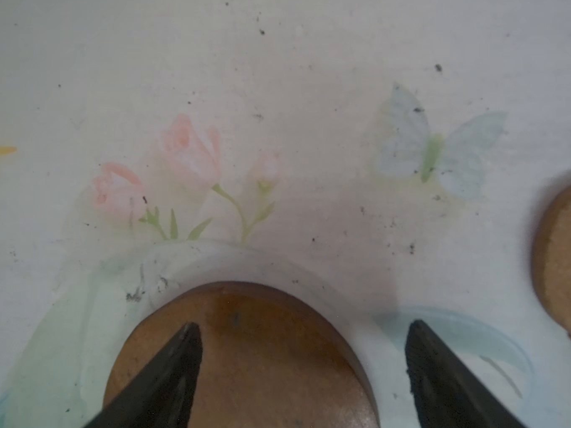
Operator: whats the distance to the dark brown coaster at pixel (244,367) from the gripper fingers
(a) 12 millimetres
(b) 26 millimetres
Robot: b
